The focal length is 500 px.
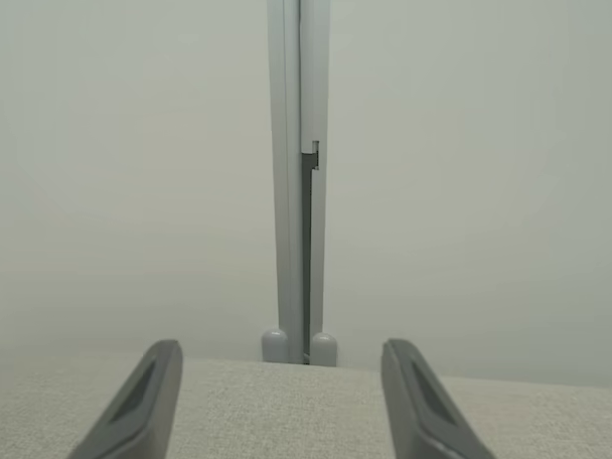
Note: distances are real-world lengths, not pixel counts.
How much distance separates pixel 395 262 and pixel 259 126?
0.783ft

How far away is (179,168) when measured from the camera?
25.67 inches

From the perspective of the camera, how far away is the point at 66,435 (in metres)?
0.272

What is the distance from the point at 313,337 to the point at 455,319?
0.190 m

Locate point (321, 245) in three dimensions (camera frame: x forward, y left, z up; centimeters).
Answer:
(65.1, -2.0, -2.1)

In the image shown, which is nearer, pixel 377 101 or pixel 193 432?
pixel 193 432

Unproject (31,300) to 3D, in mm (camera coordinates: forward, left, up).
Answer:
(738, 427, -108)

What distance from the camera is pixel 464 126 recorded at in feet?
1.935

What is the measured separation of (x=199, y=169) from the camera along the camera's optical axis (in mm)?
648

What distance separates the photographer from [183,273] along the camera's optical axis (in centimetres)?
68.9

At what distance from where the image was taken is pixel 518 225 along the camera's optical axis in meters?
0.608

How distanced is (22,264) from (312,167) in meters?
0.461

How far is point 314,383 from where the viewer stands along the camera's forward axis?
0.352 m

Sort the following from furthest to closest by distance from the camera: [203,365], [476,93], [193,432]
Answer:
[476,93] → [203,365] → [193,432]

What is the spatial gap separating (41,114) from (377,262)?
1.573 ft

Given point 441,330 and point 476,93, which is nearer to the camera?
point 476,93

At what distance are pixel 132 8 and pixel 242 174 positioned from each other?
0.226 meters

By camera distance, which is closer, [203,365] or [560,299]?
[203,365]

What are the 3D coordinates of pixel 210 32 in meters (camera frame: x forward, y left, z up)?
(0.605, 0.111, 0.224)

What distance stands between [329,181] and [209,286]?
222 millimetres

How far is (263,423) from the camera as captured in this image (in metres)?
0.289

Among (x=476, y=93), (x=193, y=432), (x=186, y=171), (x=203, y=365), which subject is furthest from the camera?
(x=186, y=171)

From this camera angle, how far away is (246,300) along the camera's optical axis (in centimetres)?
68.8
